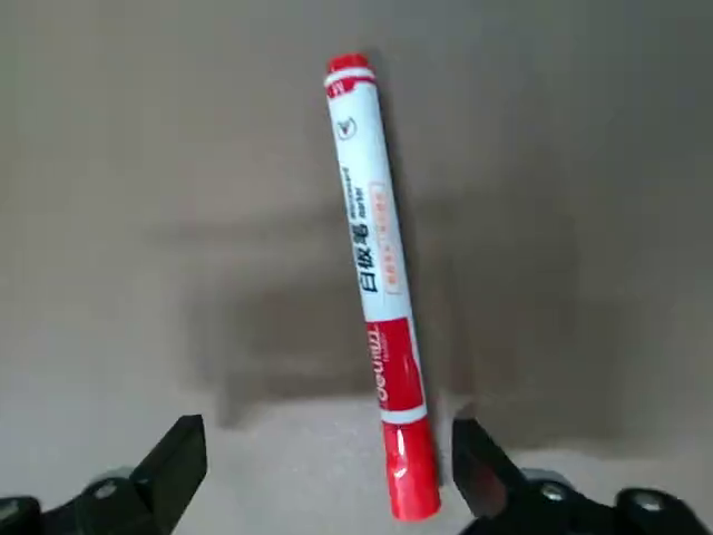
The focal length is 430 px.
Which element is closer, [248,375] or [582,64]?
[582,64]

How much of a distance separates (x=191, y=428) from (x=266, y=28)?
0.13m

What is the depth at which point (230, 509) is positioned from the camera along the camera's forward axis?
15.9 cm

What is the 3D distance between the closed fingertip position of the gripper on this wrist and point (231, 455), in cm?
4.0

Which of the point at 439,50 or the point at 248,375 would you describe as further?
the point at 248,375

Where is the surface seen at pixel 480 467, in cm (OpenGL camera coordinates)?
(3.1, -5.0, -10.8)

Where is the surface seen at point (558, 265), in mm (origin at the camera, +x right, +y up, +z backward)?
(60, 1, -127)

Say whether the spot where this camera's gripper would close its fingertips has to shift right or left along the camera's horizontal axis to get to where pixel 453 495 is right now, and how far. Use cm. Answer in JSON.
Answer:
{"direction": "right", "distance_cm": 4.0}

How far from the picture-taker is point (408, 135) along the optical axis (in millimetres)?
136

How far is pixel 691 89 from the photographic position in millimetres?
117

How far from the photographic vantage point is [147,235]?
161 mm

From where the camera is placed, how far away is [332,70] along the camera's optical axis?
12.8cm

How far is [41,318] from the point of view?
0.17 metres

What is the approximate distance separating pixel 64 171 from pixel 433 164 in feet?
0.47

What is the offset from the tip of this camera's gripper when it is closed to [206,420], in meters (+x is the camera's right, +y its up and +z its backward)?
(-0.047, -0.001, -0.003)

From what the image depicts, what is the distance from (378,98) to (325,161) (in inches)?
1.02

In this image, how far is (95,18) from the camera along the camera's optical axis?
161 mm

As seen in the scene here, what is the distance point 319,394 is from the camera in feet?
0.48

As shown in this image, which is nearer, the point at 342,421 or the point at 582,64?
the point at 582,64

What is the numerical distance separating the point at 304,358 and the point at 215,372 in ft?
0.12

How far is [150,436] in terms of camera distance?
165mm

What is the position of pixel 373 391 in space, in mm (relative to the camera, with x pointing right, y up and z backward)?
(5, -41, -143)

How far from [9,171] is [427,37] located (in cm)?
17.2

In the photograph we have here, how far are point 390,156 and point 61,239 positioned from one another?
0.14 meters

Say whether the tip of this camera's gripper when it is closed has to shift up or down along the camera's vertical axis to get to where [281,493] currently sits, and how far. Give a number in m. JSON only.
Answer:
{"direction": "down", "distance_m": 0.025}
